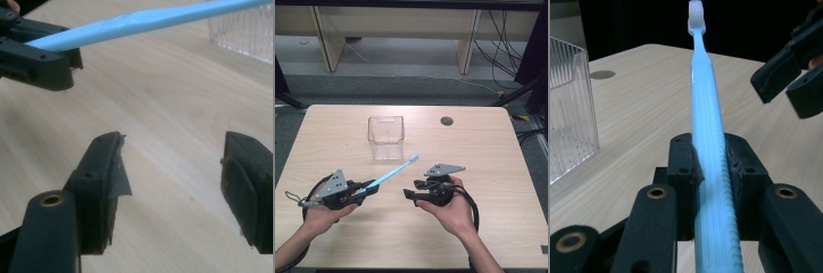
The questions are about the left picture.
Input: What's the length of the vector from the point at [99, 261] to the toothbrush located at [165, 18]? Use a full sentence.
Output: The distance separating the point at [99, 261] and the toothbrush located at [165, 18] is roughly 15.8 centimetres.
Input: Find out if the point at [271, 98] is farther than 50 centimetres from the camera
Reply YES or NO.
Output: NO.
Input: How far does the camera sit from the toothbrush located at [165, 18]? Use a full sentence.
Output: The distance between the lens and the toothbrush located at [165, 18] is 14.6 centimetres.
Input: Range to the point at [130, 88]? Use a full sentence.
Output: The camera is separated from the point at [130, 88] by 27.6 centimetres.
